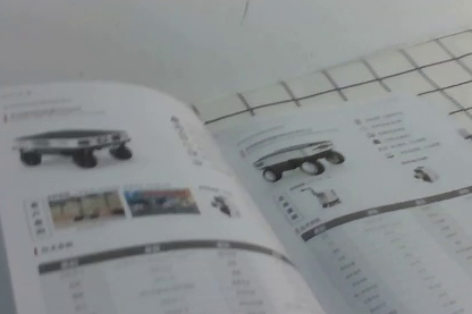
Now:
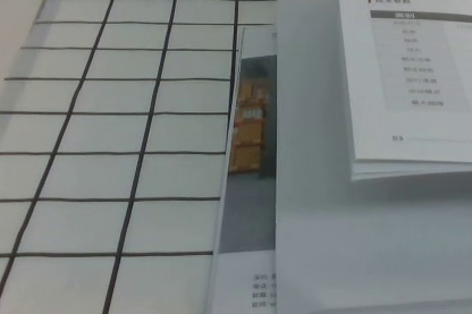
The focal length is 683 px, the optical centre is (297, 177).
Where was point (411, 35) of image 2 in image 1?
[77, 289]
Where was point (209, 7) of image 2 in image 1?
out of view
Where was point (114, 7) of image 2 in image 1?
out of view
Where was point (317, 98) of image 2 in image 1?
hidden
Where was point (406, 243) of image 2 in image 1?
out of view
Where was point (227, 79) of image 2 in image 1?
out of view
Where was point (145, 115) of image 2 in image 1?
out of view
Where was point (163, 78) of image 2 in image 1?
out of view
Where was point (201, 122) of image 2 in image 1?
out of view
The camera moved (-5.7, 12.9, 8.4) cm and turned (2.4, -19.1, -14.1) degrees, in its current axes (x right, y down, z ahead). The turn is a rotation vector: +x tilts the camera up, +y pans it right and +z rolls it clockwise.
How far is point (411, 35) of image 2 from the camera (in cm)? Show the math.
Same point in image 1: (77, 289)
Lens distortion: small
With the camera's turn undone = (77, 289) rotated by (-2.4, 19.1, 14.1) degrees = (286, 284)
Shift in y = 284 - 35 = 249 px
Pixels from centre = 284 - 177 = 107 px
Depth = (focal length * move down - pixels from centre * move ahead) / shift = (683 * 12.9 - 107 * 8.4) / 249 = (8810.7 - 898.8) / 249 = 7911.9 / 249 = 31.8 cm
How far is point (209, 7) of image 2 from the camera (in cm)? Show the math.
Same point in image 1: out of view, so can't triangulate
Depth by eye: about 54.3 cm
